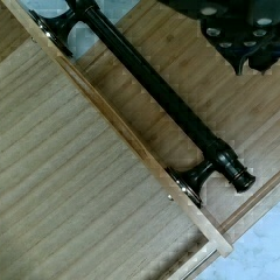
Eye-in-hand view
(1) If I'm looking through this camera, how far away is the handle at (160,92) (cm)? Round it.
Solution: about 38 centimetres
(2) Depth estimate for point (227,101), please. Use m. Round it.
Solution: about 0.42 metres
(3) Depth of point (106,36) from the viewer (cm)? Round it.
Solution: about 40 centimetres
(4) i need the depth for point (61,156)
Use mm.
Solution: about 454 millimetres
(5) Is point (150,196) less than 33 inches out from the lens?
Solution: yes
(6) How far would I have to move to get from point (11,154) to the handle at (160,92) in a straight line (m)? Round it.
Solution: about 0.21 metres
